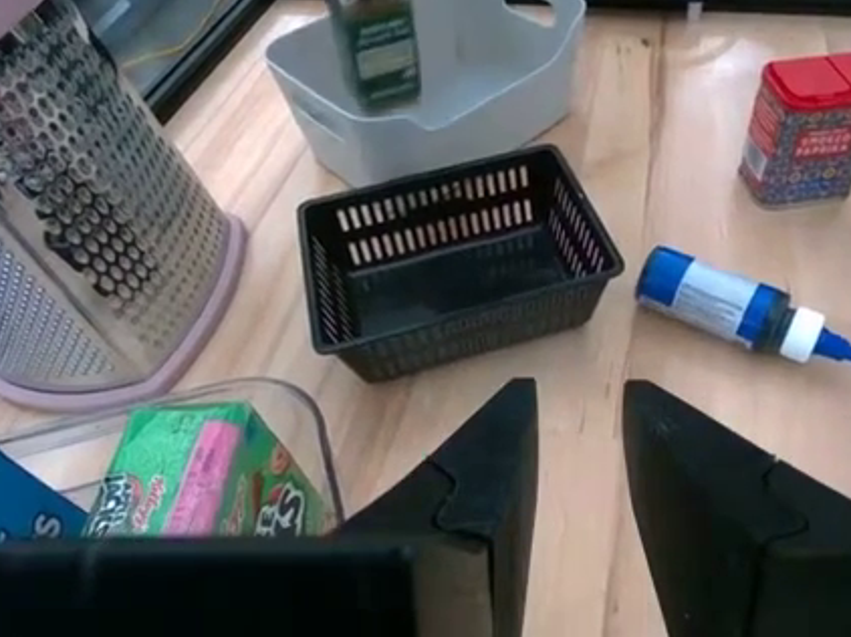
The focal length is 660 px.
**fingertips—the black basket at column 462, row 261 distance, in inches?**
12.0 in.

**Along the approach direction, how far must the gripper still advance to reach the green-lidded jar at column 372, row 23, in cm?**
31.8 cm.

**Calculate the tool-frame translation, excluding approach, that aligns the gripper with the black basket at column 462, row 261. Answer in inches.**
Left 1.9 in, down 2.4 in.

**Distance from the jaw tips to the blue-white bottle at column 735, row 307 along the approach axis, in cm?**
21.8 cm.

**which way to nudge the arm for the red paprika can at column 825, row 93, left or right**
Right.

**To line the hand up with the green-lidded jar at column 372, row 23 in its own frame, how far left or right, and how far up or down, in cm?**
Left 10.0 cm, up 7.8 cm.

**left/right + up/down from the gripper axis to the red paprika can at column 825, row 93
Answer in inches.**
Right 6.3 in, up 1.6 in.

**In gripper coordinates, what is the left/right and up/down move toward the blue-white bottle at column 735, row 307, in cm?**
Right 9.8 cm, down 6.3 cm.

